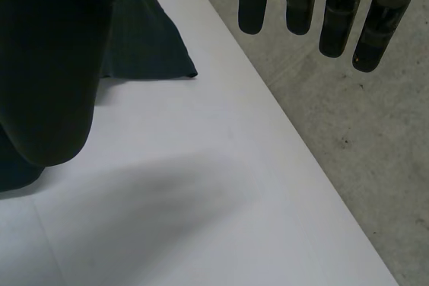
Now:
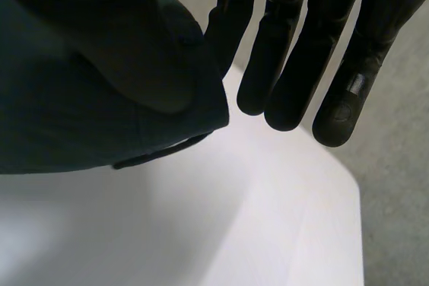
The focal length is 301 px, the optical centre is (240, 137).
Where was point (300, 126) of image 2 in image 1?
[386, 275]
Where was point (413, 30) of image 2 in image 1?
out of view
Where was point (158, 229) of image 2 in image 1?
out of view
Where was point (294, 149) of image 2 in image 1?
out of view
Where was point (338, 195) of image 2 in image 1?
out of view
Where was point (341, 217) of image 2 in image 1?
out of view
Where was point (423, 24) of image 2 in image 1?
out of view
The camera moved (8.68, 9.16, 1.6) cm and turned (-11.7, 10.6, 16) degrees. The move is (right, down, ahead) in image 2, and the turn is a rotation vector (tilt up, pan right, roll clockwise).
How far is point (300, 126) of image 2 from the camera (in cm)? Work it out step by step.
Same point in image 1: (386, 275)
Lens distortion: small
Without the rotation = (386, 275) rotated by (11.7, -10.6, -16) degrees = (337, 168)
Parallax in y = 168 - 126 = 42 px
Pixels from centre = 168 - 137 = 31 px
Depth = (focal length * move down - pixels from centre * move ahead) / parallax = (301 * 9.16 - 31 * 1.6) / 42 = (2757.16 - 49.6) / 42 = 2707.56 / 42 = 64.5 cm
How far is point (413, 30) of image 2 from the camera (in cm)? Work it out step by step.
Same point in image 1: out of view, so can't triangulate
Depth by eye ~ 53.6 cm
